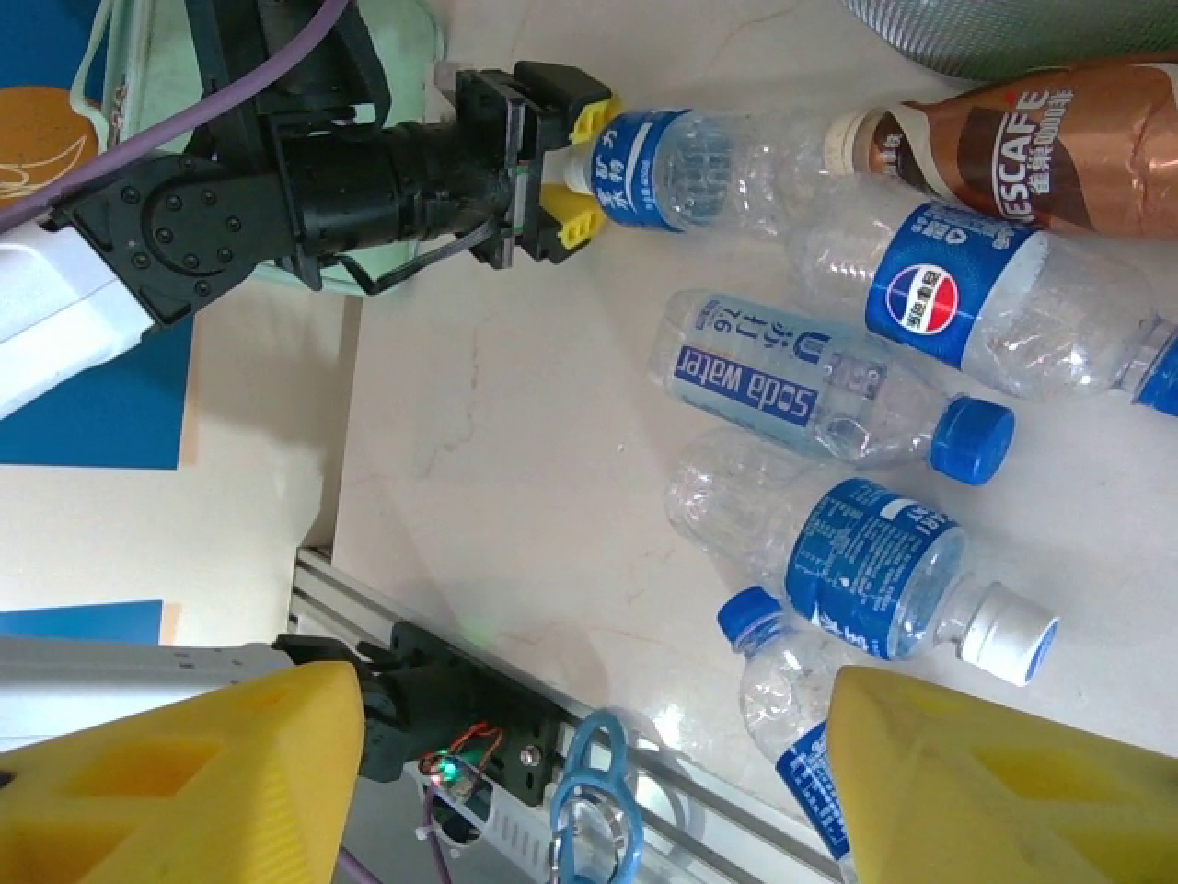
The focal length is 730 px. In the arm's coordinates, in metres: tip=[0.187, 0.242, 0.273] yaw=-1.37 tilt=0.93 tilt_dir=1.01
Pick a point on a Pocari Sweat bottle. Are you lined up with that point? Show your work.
Pocari Sweat bottle: at (663, 166)
Where the gripper would land if lowered straight down: (1064, 589)
Offset right in the picture: about -0.150 m
Offset up in the picture: about 0.206 m
Picture right, in the arm's axes = (cos(yaw), sin(yaw)) = (cos(-1.37), sin(-1.37)) = (0.199, -0.980)
Picture up, in the arm's axes = (-sin(yaw), cos(yaw)) = (0.980, 0.199)
Move = offset right * picture right + offset up * picture up = -0.150 * (0.199, -0.980) + 0.206 * (0.980, 0.199) = (0.172, 0.188) m
New position = tip + move = (0.187, 0.242) + (0.172, 0.188) = (0.359, 0.430) m
Length of the move = sqrt(0.172^2 + 0.188^2) = 0.255 m
Lined up (within 0.02 m)? 0.255 >= 0.02, so no
